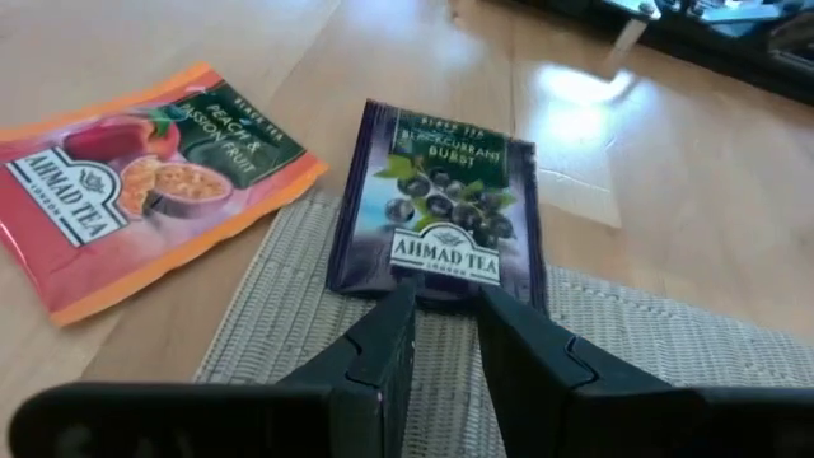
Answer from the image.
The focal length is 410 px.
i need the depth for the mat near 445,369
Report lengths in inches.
4.1 inches.
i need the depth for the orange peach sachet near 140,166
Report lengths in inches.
4.6 inches.
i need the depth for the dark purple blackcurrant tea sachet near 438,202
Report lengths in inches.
5.1 inches.
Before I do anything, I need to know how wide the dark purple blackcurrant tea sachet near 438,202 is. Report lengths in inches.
2.5 inches.
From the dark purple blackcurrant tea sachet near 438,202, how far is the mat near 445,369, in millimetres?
50 millimetres.
